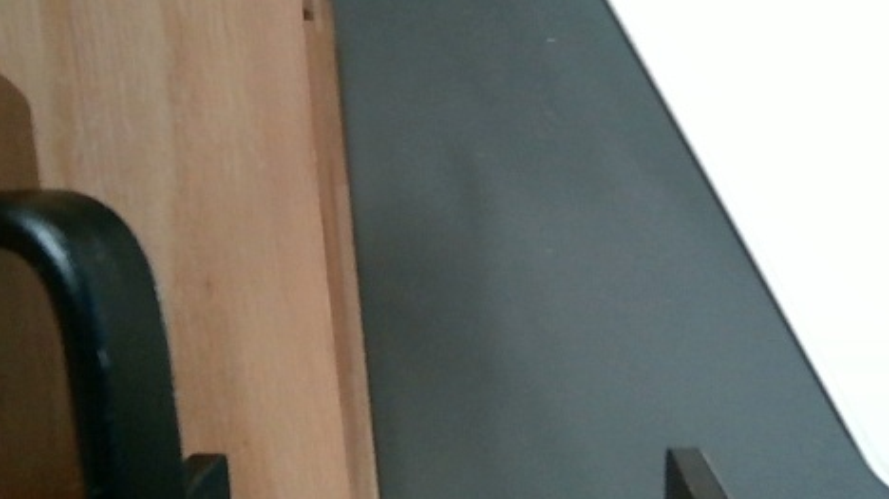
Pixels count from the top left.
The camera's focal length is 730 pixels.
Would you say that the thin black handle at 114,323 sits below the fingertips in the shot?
no
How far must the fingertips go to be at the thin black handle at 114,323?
8.0 centimetres
